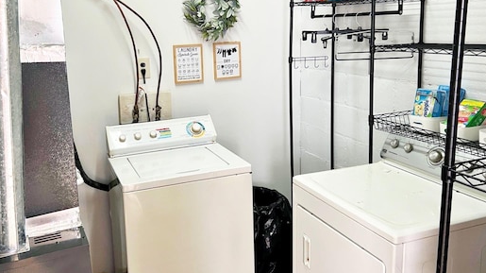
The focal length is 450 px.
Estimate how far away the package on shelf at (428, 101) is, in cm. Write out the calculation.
Edges: (413, 102), (447, 102)
True span ≈ 13.0 cm
Apparent span = 447 - 413 = 34 px
Depth = focal length · true span / apparent span = 450 · 13.0 / 34 = 172.1 cm
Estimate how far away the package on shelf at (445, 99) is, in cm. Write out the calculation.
Edges: (445, 85), (445, 116)
True span ≈ 12.3 cm
Apparent span = 116 - 85 = 31 px
Depth = focal length · true span / apparent span = 450 · 12.3 / 31 = 178.5 cm
